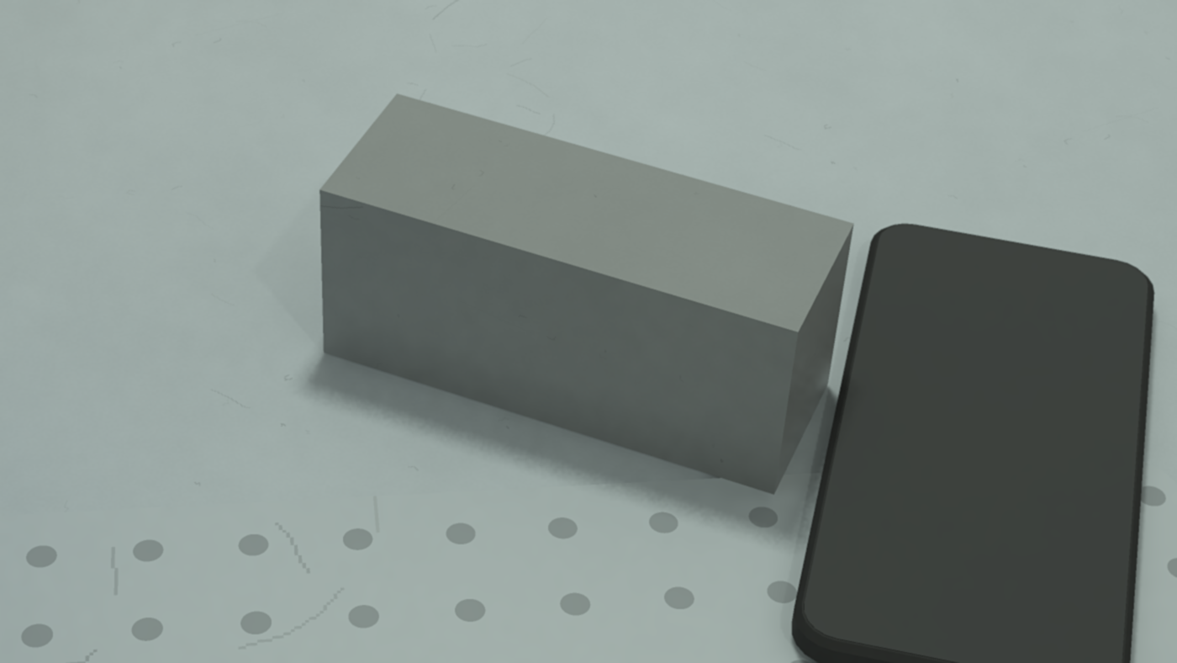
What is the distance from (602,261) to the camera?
526 millimetres

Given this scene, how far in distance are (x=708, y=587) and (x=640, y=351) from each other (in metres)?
0.054

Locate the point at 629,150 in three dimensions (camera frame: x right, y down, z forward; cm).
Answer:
(1.1, -4.8, 63.8)

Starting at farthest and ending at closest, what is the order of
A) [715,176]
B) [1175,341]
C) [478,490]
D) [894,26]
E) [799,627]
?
[894,26] > [715,176] > [1175,341] > [478,490] > [799,627]

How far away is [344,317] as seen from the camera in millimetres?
562

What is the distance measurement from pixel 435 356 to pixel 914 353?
0.112 metres

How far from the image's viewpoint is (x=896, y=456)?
544mm

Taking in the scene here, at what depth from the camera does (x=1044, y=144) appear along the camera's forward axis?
0.650 meters

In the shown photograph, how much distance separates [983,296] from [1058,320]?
19 millimetres

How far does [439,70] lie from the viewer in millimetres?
661

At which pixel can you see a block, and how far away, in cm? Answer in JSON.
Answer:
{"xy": [582, 289], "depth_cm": 52.8}

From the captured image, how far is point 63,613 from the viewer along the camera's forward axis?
1.663 feet

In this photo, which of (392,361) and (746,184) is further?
(746,184)

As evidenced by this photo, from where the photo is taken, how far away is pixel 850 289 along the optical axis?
0.601m

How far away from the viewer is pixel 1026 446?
54.9 cm

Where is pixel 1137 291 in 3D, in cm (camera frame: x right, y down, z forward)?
(13.4, -1.0, 59.2)

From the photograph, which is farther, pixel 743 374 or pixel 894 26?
pixel 894 26

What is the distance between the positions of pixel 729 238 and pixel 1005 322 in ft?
0.278
